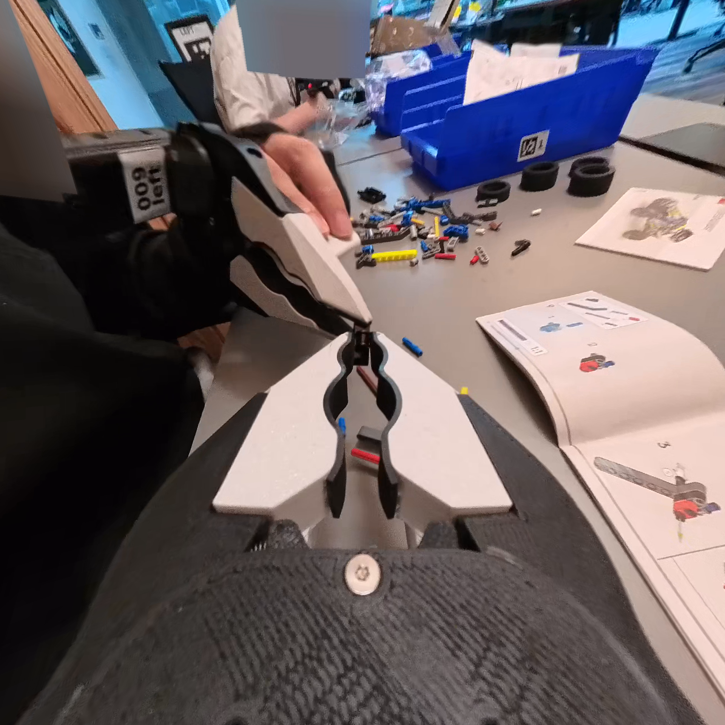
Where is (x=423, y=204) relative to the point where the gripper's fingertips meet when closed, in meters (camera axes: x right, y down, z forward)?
(0.088, -0.215, 0.289)

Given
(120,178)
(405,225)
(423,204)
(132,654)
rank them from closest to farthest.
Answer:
(132,654) < (120,178) < (405,225) < (423,204)

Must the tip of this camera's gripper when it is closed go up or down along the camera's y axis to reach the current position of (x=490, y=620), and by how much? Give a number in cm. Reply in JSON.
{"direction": "down", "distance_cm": 5.2}

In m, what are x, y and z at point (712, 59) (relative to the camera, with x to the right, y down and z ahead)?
(3.356, -2.910, 2.918)

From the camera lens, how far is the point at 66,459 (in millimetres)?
206

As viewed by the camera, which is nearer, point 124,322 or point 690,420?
point 690,420

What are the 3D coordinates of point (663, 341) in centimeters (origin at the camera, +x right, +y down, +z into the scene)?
(19.3, -1.3, 19.5)

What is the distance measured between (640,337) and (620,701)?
0.231 meters

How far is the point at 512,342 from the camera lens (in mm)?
230

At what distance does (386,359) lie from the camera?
4.39 inches

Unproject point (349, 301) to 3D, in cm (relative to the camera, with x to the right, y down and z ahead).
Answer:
(-0.6, -3.0, 15.0)

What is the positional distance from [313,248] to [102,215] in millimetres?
120

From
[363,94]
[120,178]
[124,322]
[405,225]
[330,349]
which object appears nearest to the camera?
[330,349]

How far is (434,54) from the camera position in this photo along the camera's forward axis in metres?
1.059

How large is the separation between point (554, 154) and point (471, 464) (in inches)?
22.68

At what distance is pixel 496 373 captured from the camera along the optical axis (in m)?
0.231

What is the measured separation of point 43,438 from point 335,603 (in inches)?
9.84

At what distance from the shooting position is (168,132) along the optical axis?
0.188 meters

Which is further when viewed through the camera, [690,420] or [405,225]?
[405,225]

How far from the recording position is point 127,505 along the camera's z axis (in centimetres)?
23.0

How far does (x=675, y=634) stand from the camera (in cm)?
12.6

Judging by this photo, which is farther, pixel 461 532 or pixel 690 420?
pixel 690 420

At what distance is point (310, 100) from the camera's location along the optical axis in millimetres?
889

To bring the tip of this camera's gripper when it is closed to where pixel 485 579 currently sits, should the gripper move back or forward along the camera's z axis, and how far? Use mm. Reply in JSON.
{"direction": "back", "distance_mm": 104}

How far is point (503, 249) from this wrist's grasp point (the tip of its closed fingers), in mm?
268

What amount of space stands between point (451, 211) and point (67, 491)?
475 millimetres

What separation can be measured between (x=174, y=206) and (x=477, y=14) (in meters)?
5.015
